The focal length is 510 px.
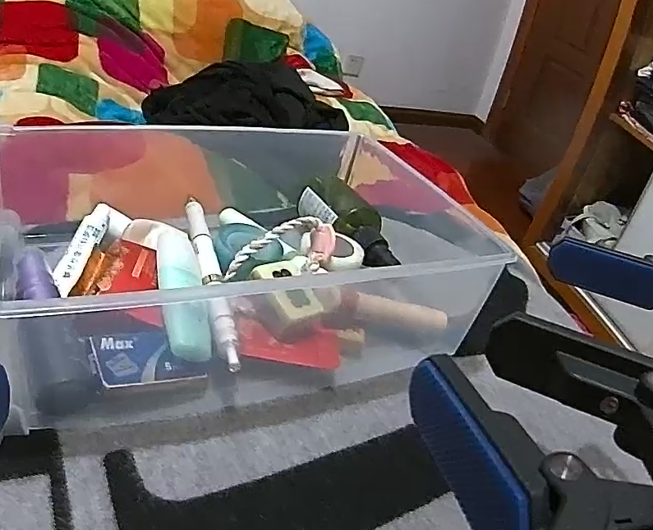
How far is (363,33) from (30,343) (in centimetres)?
211.9

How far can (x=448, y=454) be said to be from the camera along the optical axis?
99mm

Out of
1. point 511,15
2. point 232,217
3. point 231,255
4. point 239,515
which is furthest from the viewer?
point 511,15

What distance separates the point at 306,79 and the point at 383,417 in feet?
2.53

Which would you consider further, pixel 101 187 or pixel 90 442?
pixel 101 187

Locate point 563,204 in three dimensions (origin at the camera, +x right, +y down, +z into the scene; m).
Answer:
(0.784, -0.175, 1.518)

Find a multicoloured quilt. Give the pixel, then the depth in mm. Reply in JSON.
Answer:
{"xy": [129, 34], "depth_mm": 752}

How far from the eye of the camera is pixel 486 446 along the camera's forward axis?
8.6 centimetres

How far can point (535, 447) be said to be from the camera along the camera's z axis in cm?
8.3

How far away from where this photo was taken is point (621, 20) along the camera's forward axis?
1135 millimetres

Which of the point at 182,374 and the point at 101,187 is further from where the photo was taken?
the point at 101,187

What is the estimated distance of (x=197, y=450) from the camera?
0.641ft

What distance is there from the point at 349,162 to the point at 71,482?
0.28 meters

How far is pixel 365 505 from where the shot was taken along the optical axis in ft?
0.64

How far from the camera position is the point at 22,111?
1.735 ft

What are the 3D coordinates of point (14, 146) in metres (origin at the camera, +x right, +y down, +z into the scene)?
(-0.173, -0.066, 0.238)

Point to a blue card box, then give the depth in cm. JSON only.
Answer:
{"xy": [133, 360], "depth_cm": 17.1}

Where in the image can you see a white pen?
[211,272]

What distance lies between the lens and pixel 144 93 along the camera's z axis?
29.52 inches

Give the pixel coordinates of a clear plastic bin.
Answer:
(14, 215)

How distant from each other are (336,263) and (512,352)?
0.564 feet
